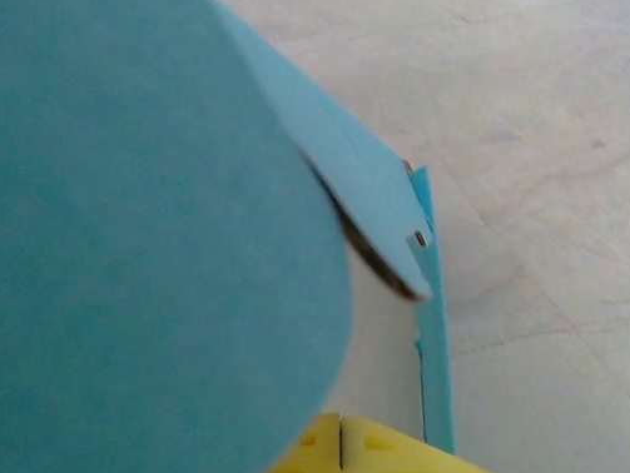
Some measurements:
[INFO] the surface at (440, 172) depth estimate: 7.2 inches
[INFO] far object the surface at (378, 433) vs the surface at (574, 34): the surface at (574, 34)
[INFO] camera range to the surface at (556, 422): 5.5 inches
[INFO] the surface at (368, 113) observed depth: 7.9 inches
